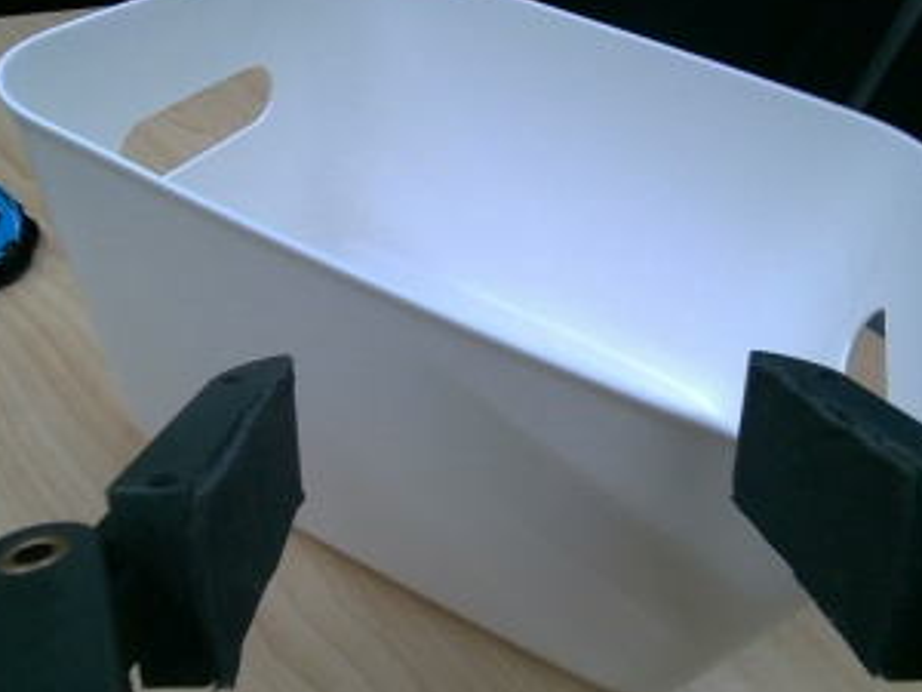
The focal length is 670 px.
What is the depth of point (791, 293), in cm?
28.5
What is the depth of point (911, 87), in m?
1.751
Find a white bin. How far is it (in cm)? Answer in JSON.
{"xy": [548, 256], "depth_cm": 33.9}
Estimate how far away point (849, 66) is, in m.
1.921
